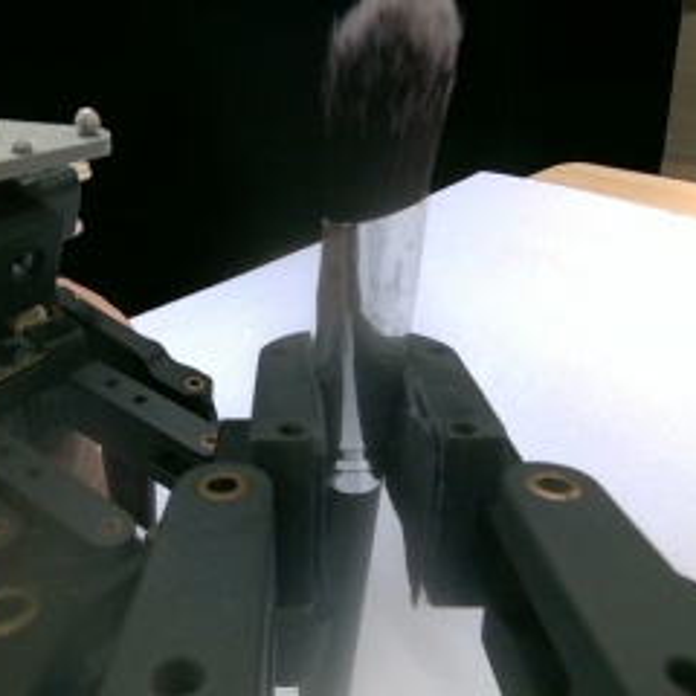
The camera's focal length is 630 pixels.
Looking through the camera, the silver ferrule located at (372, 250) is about 3.1in away.
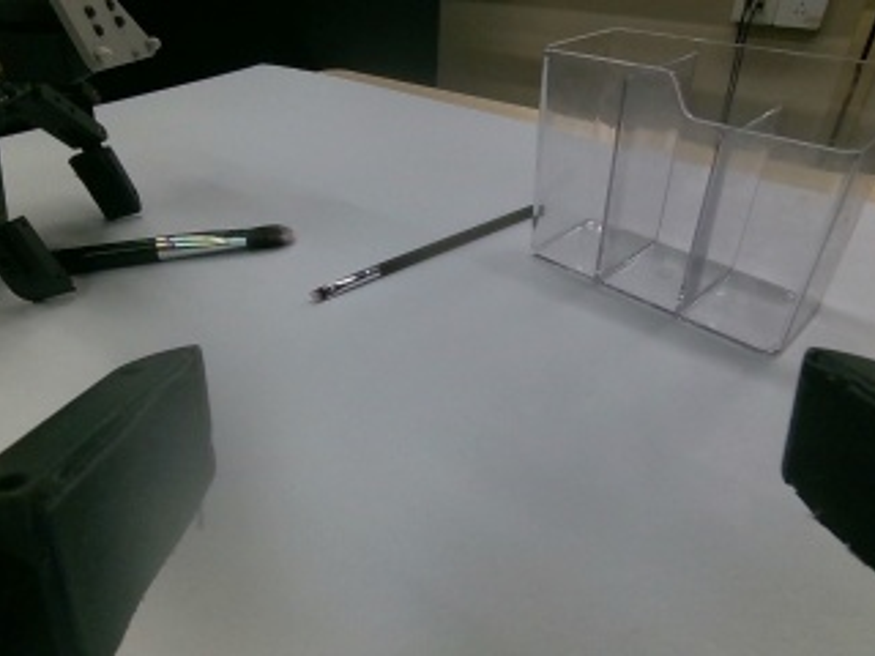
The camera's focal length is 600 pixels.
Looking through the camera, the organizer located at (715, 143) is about 8.4in away.
